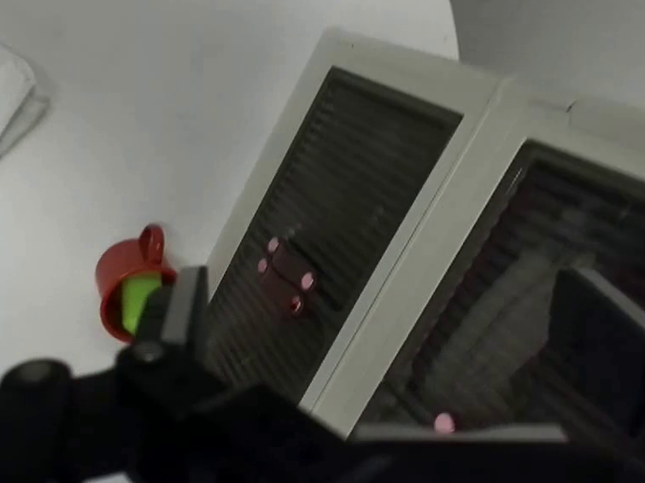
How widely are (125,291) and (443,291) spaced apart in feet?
1.154

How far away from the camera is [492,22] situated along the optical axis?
888 mm

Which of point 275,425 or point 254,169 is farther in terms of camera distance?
point 254,169

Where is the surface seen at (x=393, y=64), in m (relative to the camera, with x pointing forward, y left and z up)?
(0.545, -0.060, 0.153)

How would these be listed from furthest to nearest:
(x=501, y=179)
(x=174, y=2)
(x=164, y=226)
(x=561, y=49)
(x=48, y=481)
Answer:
(x=561, y=49), (x=164, y=226), (x=174, y=2), (x=501, y=179), (x=48, y=481)

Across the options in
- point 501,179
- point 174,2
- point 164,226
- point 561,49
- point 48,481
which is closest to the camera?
point 48,481

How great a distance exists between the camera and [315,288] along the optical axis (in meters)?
0.596

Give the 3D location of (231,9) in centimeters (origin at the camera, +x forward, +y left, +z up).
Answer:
(59.4, 8.9, 22.5)

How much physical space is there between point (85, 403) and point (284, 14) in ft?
1.889

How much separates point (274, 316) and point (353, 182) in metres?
0.166

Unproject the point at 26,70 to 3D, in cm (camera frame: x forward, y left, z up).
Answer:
(52.8, 26.2, 15.2)

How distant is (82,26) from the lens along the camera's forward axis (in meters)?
0.539

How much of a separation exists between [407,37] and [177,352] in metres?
0.638

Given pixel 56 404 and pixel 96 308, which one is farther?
pixel 96 308

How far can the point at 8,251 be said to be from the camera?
59.3cm

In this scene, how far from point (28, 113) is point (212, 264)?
0.264 m

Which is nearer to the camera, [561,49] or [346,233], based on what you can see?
[346,233]

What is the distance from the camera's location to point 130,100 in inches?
23.09

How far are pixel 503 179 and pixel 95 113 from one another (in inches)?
14.67

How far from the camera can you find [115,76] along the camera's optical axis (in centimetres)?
57.0

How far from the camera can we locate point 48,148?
0.570 m

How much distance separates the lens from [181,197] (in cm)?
65.7

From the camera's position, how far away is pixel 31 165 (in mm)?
569
